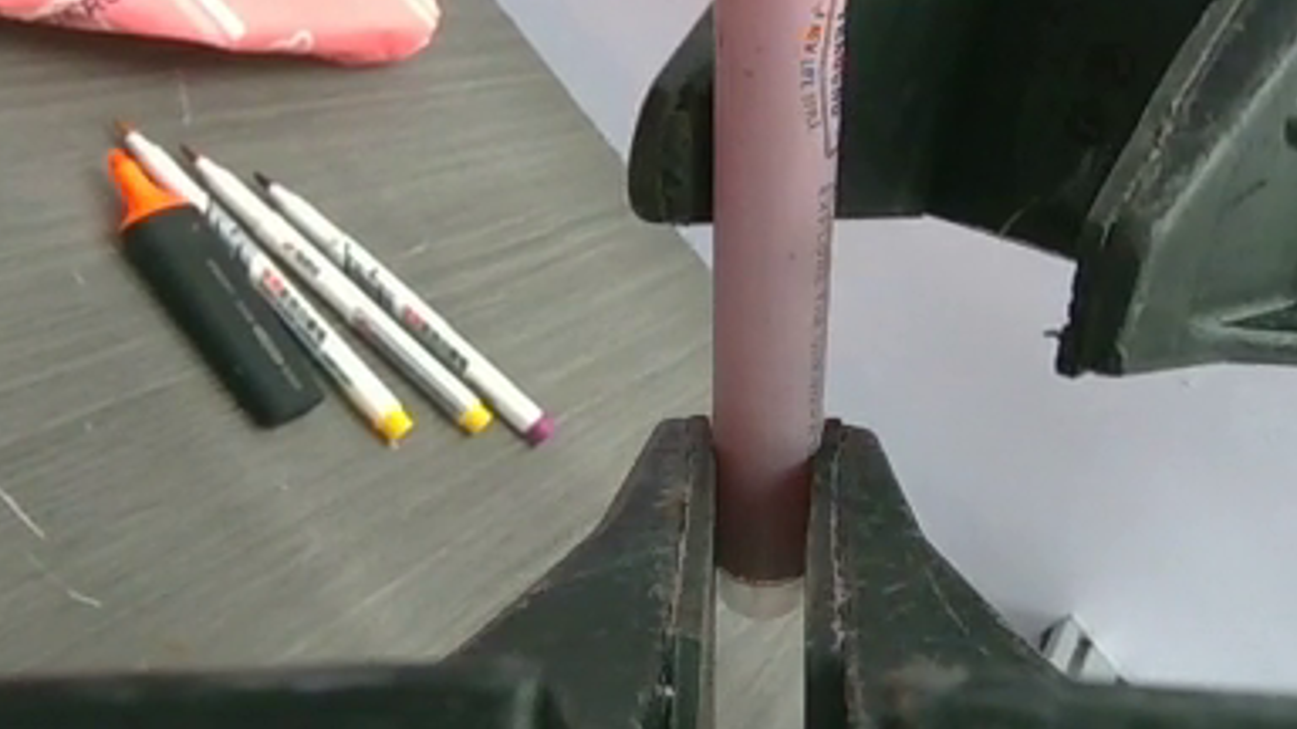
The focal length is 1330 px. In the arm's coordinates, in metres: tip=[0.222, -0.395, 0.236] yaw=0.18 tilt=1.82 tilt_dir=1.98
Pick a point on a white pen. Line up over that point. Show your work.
White pen: at (332, 237)
Going straight down, the gripper lands at: (752, 460)
Error right in the image ≈ -0.027 m
Error up in the image ≈ 0.282 m
Image right, in the arm's axes = (cos(yaw), sin(yaw)) = (cos(0.18), sin(0.18)) = (0.984, 0.179)
Image up, in the arm's axes = (-sin(yaw), cos(yaw)) = (-0.179, 0.984)
Move = error right × image right + error up × image up = -0.027 × (0.984, 0.179) + 0.282 × (-0.179, 0.984) = (-0.077, 0.273) m
Goal = tip + move = (0.222, -0.395) + (-0.077, 0.273) = (0.145, -0.122) m
Length of the move = √((-0.077)² + 0.273²) = 0.284 m
Already lined up (within 0.02 m)? 0.284 ≥ 0.02, so no
